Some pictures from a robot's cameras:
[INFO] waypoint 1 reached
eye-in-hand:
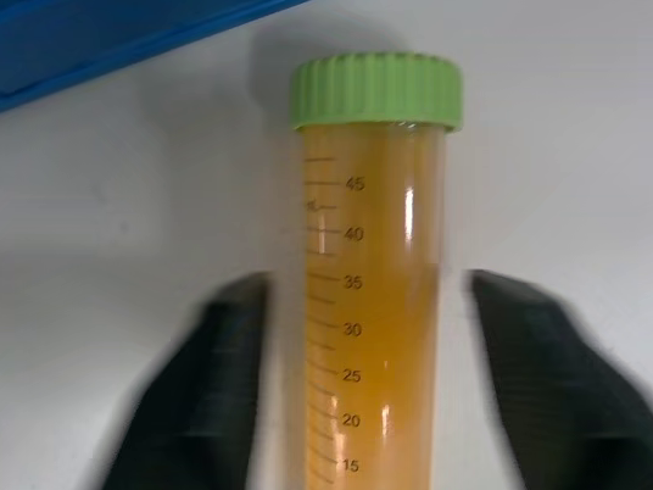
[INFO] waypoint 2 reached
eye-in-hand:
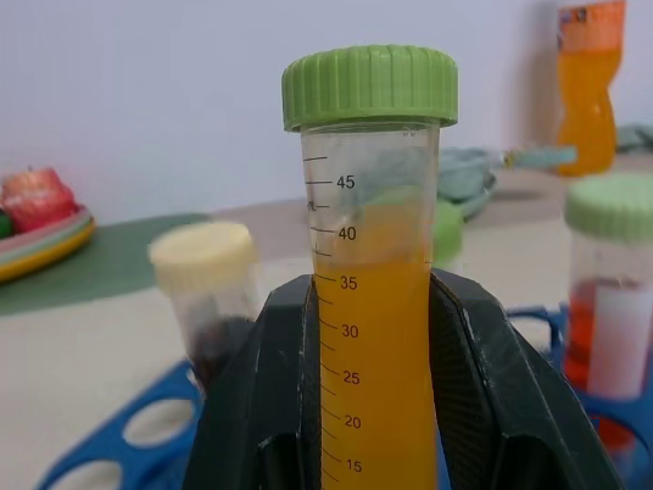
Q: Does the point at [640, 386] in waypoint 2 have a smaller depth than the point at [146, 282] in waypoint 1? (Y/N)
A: N.
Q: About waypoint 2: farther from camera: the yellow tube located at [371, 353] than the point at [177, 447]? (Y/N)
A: N.
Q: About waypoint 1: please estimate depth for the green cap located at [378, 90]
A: 9.0cm.
